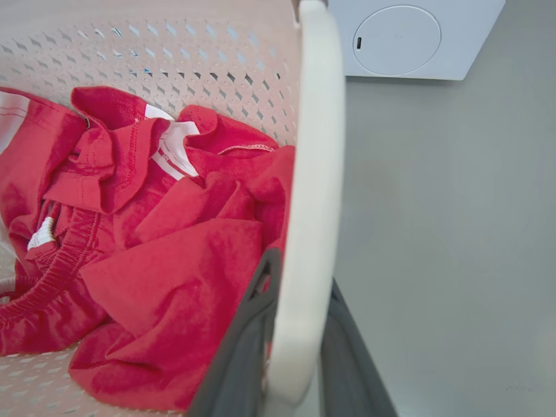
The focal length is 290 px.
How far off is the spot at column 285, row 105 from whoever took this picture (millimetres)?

171 mm.

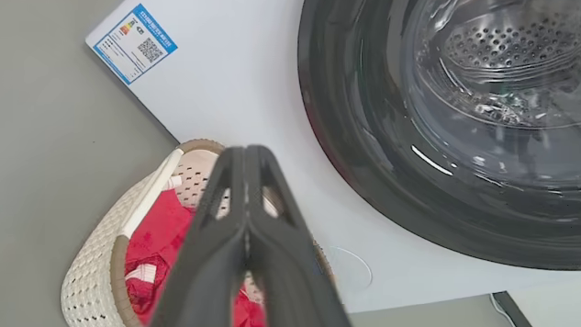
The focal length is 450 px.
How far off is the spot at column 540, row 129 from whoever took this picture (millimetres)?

531 mm.

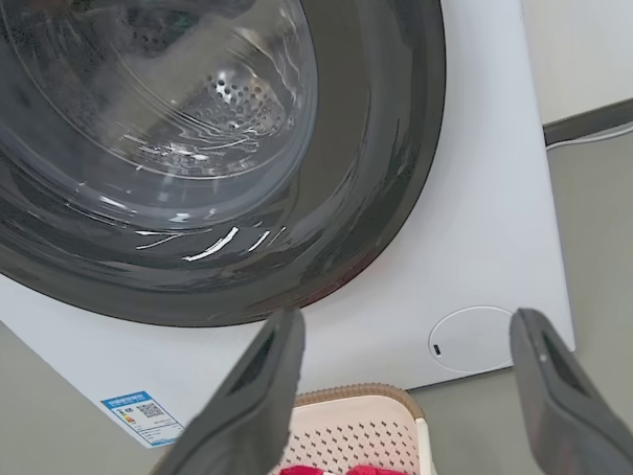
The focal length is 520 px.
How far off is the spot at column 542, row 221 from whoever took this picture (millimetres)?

443 mm.

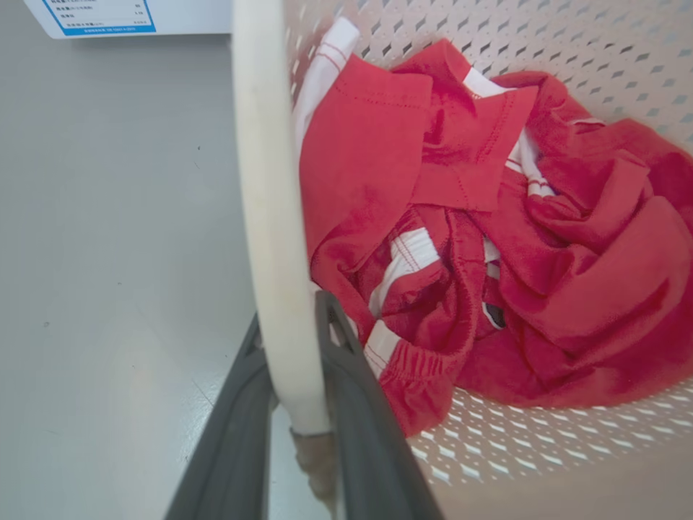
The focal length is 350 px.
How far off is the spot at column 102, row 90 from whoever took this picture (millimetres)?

192 mm.

